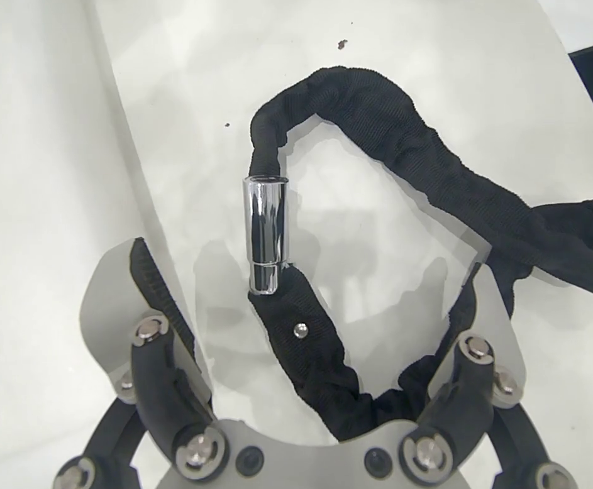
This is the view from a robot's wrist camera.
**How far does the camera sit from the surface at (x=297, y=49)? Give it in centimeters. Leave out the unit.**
17.6

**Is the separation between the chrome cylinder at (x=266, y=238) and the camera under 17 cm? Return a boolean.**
true

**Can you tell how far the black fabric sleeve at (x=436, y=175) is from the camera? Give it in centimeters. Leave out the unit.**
13.6

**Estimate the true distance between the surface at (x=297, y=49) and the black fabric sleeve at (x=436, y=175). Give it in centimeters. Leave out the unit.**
11.1

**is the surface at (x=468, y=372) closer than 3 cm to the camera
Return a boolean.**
false

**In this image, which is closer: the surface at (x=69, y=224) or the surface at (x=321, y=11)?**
surface at (x=69, y=224)

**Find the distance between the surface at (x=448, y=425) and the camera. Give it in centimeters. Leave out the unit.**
6.4

